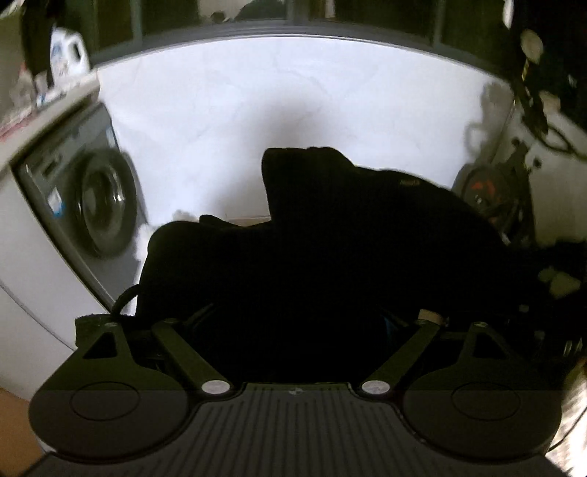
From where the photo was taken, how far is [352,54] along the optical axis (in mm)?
905

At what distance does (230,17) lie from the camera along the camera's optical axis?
31.87 inches

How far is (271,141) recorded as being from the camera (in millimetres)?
1166

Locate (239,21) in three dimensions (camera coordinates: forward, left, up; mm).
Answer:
(821, 222, 910)

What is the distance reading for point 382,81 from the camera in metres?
1.000

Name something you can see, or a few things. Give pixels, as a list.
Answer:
- black garment [330,235]

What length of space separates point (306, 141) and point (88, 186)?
94.7 cm

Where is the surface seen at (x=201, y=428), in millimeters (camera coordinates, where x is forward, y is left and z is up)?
(47, 20, -38)

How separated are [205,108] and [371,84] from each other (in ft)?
2.342

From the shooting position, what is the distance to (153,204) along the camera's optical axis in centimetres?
131.2

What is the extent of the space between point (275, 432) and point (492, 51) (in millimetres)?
1711

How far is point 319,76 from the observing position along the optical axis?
969mm

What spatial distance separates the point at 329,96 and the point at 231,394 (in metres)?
1.205

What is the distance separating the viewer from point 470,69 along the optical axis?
926mm

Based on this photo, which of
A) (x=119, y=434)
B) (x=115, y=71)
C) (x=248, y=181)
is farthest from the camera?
(x=248, y=181)

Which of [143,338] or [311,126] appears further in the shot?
[311,126]

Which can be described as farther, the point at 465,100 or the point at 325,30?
the point at 465,100

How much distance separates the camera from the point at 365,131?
46.78 inches
